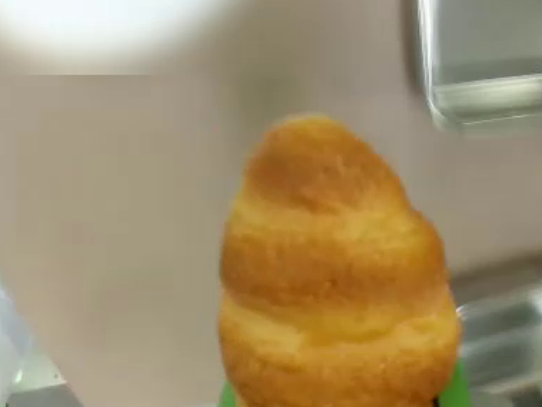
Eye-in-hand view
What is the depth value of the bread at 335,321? 96 millimetres
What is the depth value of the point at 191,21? 271 millimetres
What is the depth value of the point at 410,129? 308 millimetres
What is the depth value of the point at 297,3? 268 millimetres
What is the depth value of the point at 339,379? 94 millimetres
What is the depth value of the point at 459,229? 342 millimetres
